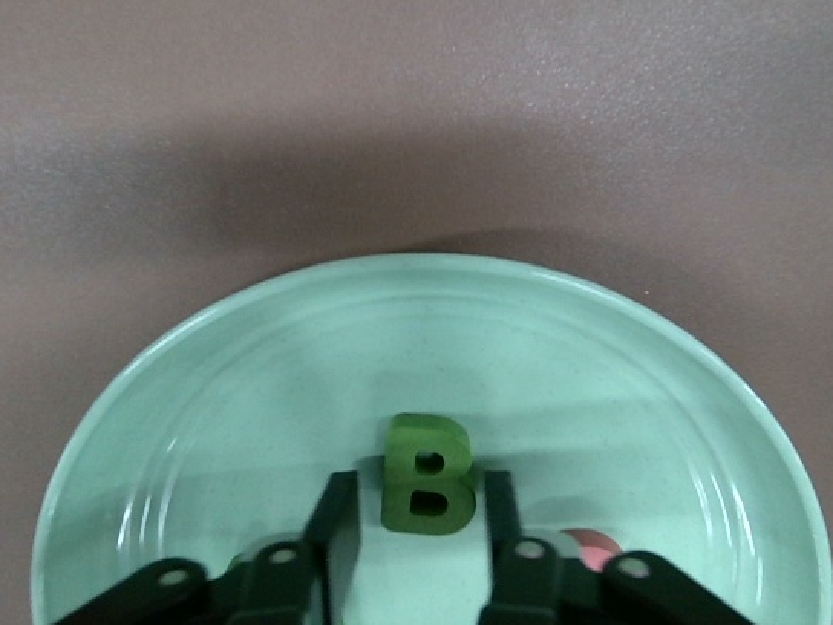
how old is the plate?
Can't tell the plate's age from a photo.
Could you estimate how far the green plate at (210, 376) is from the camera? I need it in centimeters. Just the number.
14.8
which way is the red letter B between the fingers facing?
The B is green, not red.
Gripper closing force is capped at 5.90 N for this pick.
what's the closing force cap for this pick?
5.90 N
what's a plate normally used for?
It's normally used for serving or holding food.
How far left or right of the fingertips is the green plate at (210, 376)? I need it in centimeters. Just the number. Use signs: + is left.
+5.2
